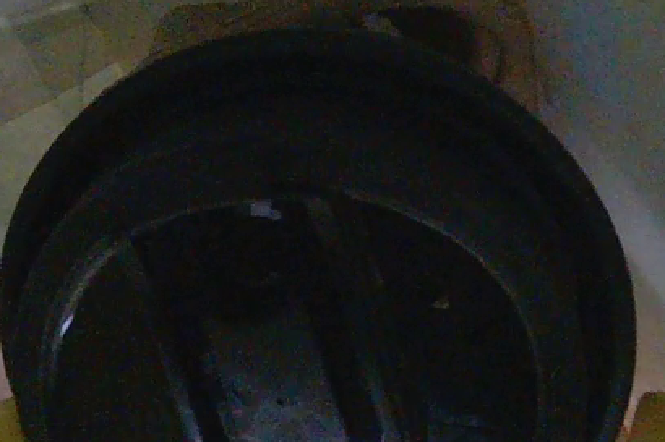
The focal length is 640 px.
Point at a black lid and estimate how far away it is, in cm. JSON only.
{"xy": [308, 301], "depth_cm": 7.5}
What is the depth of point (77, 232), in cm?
7.2
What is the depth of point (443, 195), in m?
0.072
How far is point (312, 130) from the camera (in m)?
0.071
